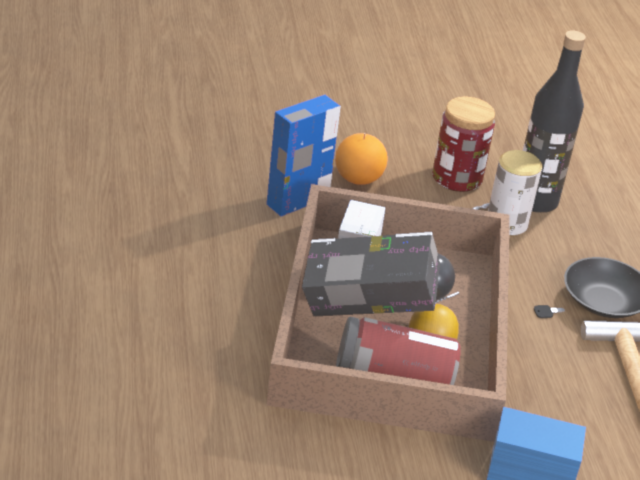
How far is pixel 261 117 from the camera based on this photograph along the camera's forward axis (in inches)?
89.73

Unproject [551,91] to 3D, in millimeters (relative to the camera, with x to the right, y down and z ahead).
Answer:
(350, -225, 2025)

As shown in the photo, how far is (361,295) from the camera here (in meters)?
1.774

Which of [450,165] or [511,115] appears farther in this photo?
[511,115]

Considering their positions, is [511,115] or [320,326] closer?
[320,326]

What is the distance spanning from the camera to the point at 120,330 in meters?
1.825

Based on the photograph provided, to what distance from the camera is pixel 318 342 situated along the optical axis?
1841 millimetres

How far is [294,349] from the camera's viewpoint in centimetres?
182.5

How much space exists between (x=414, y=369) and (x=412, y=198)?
0.476 meters

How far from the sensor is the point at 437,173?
2.161 metres

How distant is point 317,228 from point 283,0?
733 millimetres

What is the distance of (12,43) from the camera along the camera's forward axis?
7.841 ft

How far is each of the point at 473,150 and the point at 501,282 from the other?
312 millimetres

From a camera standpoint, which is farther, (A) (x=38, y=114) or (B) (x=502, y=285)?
(A) (x=38, y=114)

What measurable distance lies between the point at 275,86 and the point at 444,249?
0.511 meters

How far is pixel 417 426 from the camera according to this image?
1.729 m

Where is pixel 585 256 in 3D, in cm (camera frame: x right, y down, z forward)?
(40.9, 2.5, 206.0)

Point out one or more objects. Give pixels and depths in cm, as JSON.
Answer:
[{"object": "box", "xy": [372, 275], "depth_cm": 176.3}, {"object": "jar", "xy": [398, 351], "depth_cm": 172.1}]
